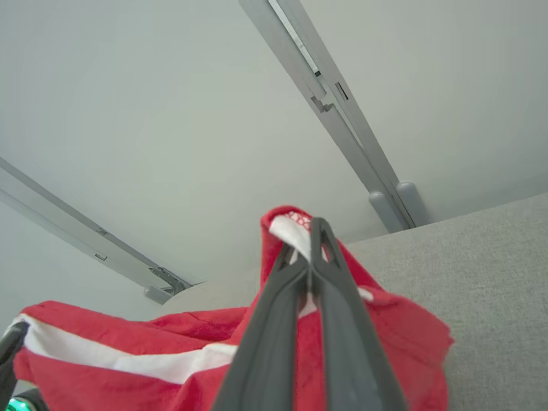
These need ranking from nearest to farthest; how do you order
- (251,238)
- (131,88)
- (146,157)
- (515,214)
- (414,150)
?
(515,214), (414,150), (131,88), (146,157), (251,238)

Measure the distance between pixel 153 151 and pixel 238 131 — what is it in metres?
0.26

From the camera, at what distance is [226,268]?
109.7 centimetres

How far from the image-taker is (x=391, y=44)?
0.43 meters

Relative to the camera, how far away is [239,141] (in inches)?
25.72

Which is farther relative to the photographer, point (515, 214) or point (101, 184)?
point (101, 184)

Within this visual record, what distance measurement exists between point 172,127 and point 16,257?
0.87m

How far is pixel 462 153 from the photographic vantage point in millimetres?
519

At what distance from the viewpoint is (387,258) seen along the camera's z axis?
0.35 meters

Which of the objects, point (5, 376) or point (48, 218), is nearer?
point (5, 376)

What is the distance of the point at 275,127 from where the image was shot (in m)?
0.60

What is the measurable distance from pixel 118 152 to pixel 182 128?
0.24 meters

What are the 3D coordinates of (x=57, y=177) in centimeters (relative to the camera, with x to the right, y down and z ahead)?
(-70.5, -9.1, 96.4)

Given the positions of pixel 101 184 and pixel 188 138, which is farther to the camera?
pixel 101 184

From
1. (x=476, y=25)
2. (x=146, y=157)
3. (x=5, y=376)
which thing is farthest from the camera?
(x=146, y=157)

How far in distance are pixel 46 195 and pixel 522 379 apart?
50.82 inches

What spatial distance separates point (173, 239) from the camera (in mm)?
1042

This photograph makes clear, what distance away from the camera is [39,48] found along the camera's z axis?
613mm

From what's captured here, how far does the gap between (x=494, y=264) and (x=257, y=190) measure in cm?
56.5

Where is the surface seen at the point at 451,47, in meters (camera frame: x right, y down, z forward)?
(0.275, -0.246, 0.406)

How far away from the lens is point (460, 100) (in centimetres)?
45.5

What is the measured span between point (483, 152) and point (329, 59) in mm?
342

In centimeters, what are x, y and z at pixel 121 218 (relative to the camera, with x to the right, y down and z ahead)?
(-53.4, 4.5, 103.3)
